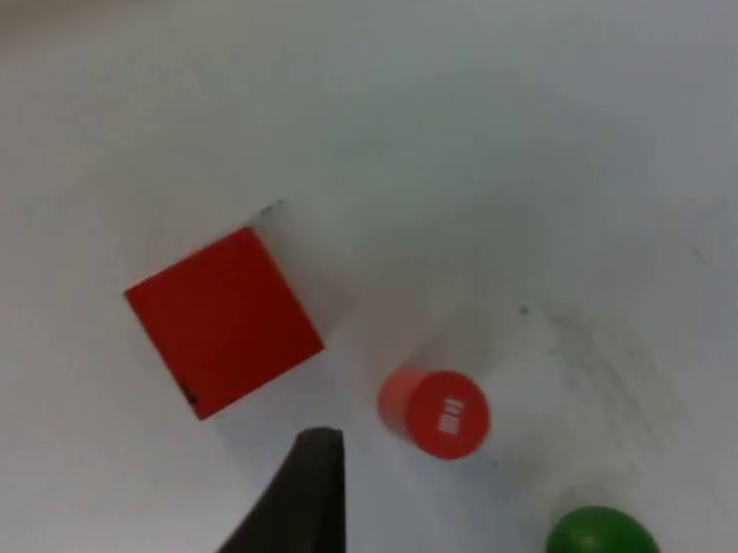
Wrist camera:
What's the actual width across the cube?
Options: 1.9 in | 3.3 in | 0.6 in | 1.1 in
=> 1.9 in
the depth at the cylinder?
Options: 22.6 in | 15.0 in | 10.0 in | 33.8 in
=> 10.0 in
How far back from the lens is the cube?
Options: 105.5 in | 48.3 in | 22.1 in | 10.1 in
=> 10.1 in
